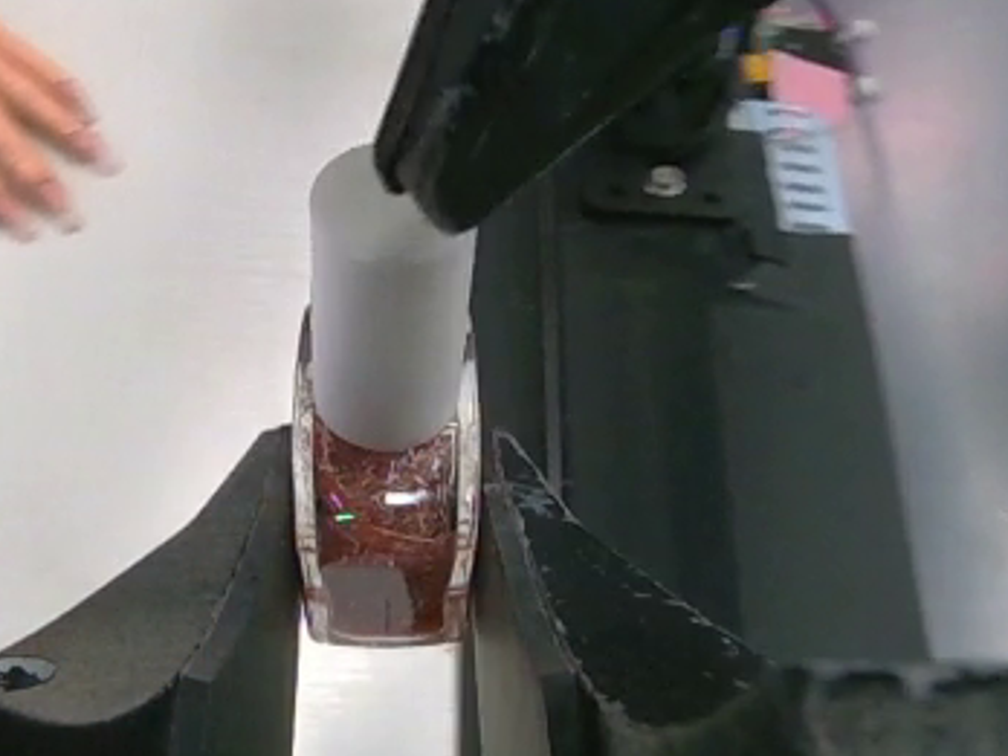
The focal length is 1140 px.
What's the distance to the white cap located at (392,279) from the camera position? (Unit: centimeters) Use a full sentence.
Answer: Seen from the camera, the white cap located at (392,279) lies at a depth of 10.5cm.
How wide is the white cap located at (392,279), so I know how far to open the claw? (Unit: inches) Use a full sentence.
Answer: Width-wise, the white cap located at (392,279) comes in at 0.6in.
